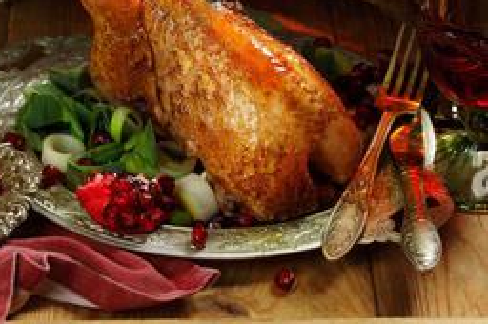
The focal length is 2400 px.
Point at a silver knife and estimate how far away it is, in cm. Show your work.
Position in the image: (414, 191)
Edges: (414, 117), (422, 269)
Apparent size = √((422 - 414)² + (269 - 117)²) = 152 px
True size ≈ 11.0 cm
Depth = focal length · true size / apparent size = 2400 · 11.0 / 152 = 173.7 cm
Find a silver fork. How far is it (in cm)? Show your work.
Position in the image: (365, 176)
Edges: (332, 260), (414, 31)
Apparent size = √((414 - 332)² + (260 - 31)²) = 243 px
True size ≈ 18.5 cm
Depth = focal length · true size / apparent size = 2400 · 18.5 / 243 = 182.7 cm
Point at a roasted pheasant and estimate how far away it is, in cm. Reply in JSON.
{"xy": [204, 69], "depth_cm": 173.8}
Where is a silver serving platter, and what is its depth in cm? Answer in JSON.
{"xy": [162, 241], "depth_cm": 170.4}
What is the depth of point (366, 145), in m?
1.811
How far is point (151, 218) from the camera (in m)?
1.710
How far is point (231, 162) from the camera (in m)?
1.720
